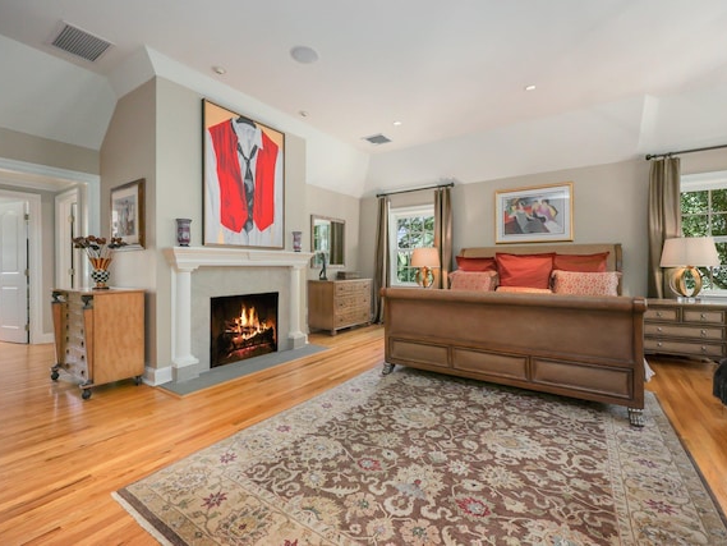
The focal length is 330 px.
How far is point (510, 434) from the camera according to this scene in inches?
83.7

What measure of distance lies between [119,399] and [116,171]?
232 centimetres

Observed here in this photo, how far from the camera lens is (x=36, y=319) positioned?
4.71m

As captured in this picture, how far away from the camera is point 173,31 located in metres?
2.78

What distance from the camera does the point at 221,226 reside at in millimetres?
3601

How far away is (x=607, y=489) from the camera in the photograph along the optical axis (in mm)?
1583

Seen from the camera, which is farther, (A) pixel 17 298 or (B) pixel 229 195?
(A) pixel 17 298

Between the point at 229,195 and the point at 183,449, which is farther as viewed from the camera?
the point at 229,195

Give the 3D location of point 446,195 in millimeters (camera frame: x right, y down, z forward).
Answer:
(1405, -1308, 5548)

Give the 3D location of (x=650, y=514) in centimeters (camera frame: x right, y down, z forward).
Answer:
(125, 105, 141)

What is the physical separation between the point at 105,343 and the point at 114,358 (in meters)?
0.16

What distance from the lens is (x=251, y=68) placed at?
10.8 ft

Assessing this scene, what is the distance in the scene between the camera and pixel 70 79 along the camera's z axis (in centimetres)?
337

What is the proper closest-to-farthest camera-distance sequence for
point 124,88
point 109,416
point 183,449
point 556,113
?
point 183,449 < point 109,416 < point 124,88 < point 556,113

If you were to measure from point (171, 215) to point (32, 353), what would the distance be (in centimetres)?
288

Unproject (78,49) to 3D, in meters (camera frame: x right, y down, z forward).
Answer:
(-2.50, -1.97, 3.02)

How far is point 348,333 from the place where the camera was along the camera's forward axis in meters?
5.52

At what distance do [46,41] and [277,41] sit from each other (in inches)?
77.4

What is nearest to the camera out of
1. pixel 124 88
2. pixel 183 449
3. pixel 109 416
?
pixel 183 449

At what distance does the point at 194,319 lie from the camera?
11.3ft

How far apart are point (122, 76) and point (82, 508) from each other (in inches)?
144

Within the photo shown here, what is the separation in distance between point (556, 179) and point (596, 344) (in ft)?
10.8

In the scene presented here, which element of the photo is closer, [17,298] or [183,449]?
[183,449]
